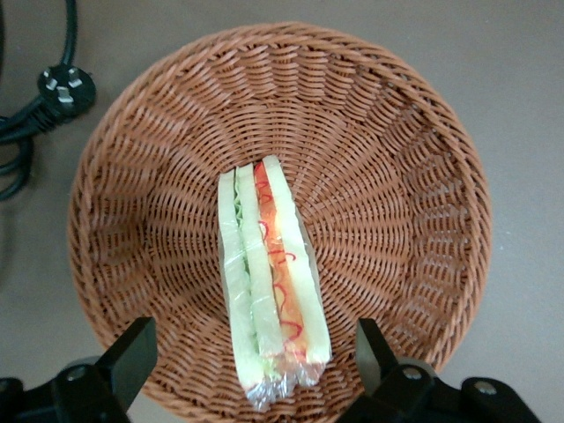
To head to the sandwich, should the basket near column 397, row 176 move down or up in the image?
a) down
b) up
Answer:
a
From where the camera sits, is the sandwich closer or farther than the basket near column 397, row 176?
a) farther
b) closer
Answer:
b
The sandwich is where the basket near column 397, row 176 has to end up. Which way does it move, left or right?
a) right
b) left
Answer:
b
